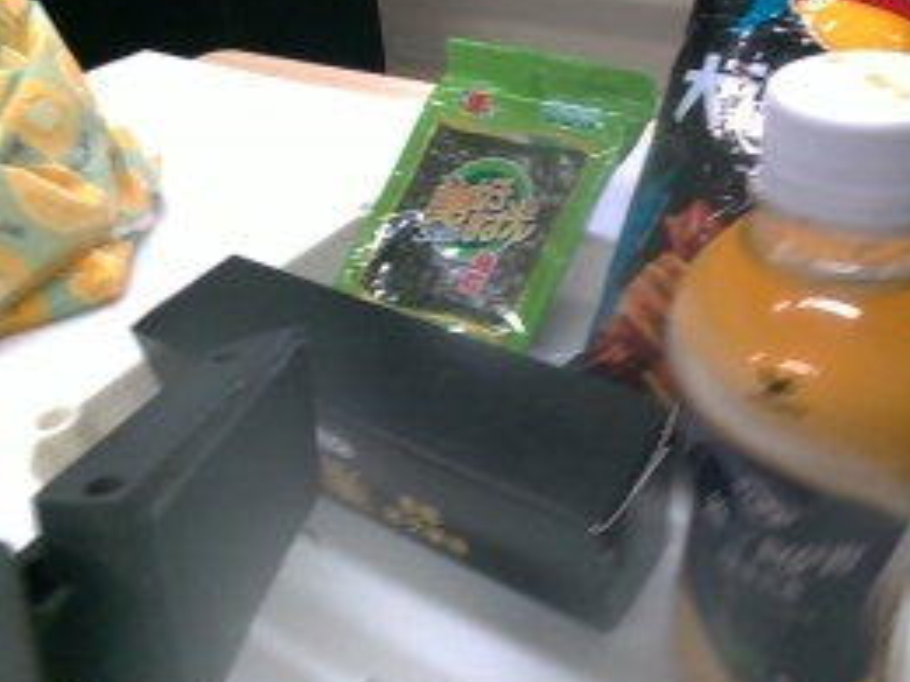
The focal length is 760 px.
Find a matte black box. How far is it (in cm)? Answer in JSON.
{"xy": [491, 449], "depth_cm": 20.9}
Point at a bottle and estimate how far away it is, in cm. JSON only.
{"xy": [841, 306], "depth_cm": 12.4}
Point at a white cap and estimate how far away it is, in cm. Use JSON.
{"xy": [866, 110], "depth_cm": 11.1}
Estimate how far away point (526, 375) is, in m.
0.230
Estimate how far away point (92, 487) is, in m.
0.062
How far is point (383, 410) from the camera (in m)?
0.223
